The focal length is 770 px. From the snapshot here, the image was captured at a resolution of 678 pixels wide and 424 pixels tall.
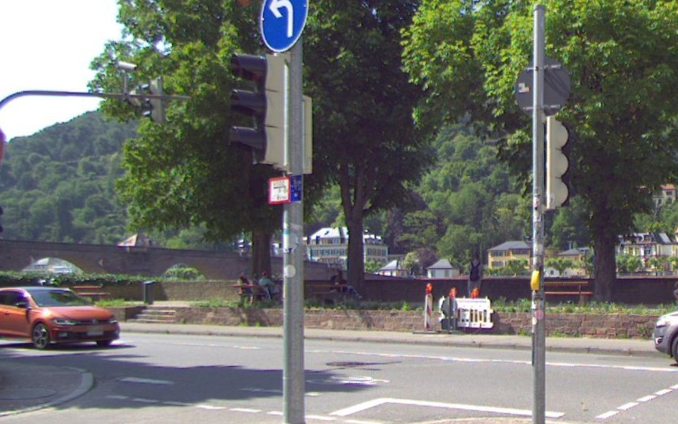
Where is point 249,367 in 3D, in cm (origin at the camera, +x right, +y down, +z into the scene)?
(-151, 261, 1386)

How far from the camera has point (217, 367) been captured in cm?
1388

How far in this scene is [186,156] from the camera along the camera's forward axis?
1449 inches

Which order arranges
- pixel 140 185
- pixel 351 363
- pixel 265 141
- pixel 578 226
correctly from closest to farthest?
pixel 265 141
pixel 351 363
pixel 578 226
pixel 140 185

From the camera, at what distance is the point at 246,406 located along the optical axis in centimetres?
983

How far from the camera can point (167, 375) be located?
13302mm

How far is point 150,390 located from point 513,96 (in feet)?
22.8

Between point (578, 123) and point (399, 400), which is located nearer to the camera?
point (399, 400)

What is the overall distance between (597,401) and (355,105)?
21.8m

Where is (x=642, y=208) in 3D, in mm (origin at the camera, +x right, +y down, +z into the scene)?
(10824, -210, 26313)

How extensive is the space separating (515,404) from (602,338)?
34.0 feet

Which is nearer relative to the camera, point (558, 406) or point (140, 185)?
point (558, 406)

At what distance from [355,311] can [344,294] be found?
1.28m

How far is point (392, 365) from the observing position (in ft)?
44.1

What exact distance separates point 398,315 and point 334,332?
3004mm

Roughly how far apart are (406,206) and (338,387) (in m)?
24.5

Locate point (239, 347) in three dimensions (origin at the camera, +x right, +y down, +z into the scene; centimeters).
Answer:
(-215, 290, 1776)

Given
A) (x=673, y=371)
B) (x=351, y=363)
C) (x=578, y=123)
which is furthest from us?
(x=578, y=123)

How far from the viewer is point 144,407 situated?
10.3m

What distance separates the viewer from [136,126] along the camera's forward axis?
31.8 m

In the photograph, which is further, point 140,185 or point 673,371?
point 140,185

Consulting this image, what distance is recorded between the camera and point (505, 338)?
62.2 ft

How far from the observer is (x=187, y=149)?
38584 mm
